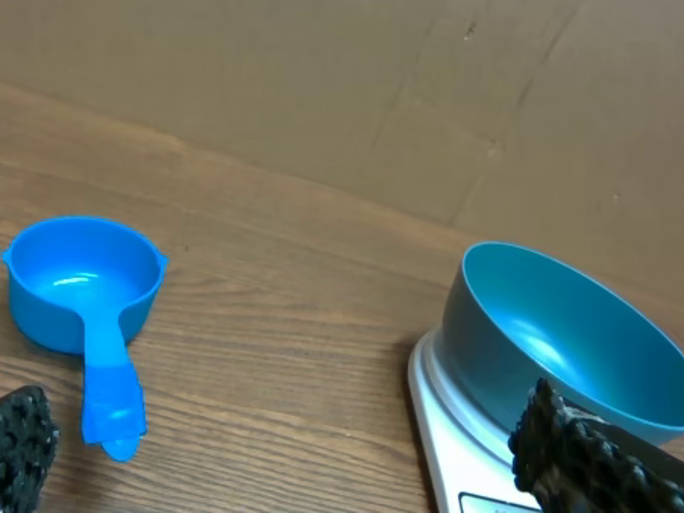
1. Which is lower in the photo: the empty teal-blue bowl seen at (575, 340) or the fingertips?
The fingertips
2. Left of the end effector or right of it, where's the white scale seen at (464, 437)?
right
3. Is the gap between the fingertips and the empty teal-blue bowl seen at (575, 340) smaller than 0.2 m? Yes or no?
No
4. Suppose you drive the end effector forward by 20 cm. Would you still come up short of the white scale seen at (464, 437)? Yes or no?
No
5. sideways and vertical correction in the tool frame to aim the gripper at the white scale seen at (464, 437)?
Right: 0.109 m, down: 0.179 m
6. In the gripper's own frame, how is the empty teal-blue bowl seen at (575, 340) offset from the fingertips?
Right: 0.224 m, down: 0.172 m, forward: 0.247 m
